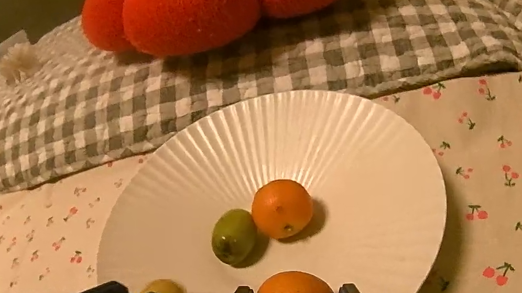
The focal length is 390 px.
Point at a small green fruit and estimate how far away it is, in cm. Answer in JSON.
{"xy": [233, 235], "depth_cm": 22.6}
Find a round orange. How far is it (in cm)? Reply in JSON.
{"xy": [283, 204], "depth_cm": 22.2}
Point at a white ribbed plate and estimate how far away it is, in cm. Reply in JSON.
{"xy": [361, 161], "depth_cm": 24.2}
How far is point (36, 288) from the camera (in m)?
0.28
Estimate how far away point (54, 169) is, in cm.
35.7
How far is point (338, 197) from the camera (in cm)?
24.4
